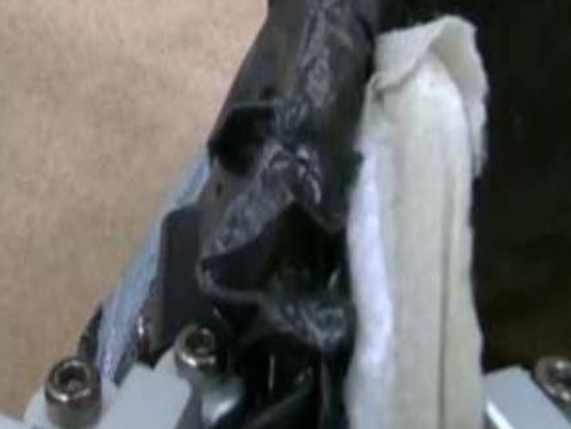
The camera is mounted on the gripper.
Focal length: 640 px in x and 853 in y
<question>Depth reading at the spot at pixel x=85, y=285, in mm?</question>
<answer>About 627 millimetres.</answer>
<question>Now find how far the spot at pixel x=520, y=51 is from the spot at pixel x=16, y=161. I need it in mm.</question>
<answer>About 631 millimetres.</answer>
<question>How far away does the spot at pixel x=524, y=407 sit from the point where this was shot, in mm?</question>
<answer>About 89 millimetres.</answer>
